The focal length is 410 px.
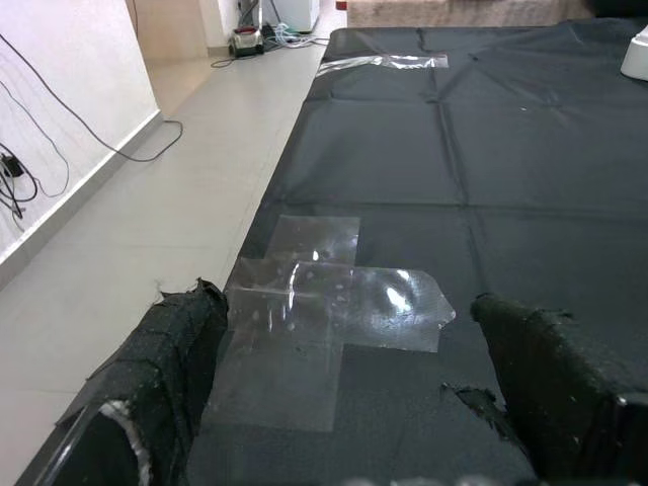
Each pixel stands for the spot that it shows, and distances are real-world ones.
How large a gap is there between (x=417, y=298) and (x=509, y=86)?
1.242 feet

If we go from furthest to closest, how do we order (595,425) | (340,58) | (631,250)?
1. (340,58)
2. (631,250)
3. (595,425)

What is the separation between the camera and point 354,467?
0.175 meters

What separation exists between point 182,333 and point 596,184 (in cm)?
35.2

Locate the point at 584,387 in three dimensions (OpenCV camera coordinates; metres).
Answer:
(0.040, 0.023, 0.064)

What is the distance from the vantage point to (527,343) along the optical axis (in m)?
0.080

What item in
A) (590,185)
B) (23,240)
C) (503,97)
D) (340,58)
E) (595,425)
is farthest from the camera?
(23,240)

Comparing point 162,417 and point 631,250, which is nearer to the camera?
point 162,417

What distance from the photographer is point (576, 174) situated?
33.8 cm

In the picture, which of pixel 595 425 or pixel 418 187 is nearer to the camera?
pixel 595 425

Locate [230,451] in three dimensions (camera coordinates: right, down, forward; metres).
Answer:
(-0.043, 0.092, 0.180)

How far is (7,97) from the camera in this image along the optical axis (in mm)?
1271

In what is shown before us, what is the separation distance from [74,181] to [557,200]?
172.6 centimetres

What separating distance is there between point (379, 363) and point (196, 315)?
0.490 feet

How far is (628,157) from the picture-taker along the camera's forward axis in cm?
35.8

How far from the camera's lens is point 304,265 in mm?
271

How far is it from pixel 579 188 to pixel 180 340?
340mm

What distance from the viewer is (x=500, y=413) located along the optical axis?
8.7 centimetres

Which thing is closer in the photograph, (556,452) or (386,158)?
(556,452)

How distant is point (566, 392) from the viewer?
6.8 cm

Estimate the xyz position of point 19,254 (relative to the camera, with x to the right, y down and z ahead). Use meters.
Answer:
(-1.009, 0.039, 1.341)

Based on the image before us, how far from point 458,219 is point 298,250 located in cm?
11.9

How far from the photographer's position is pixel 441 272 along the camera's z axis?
261mm
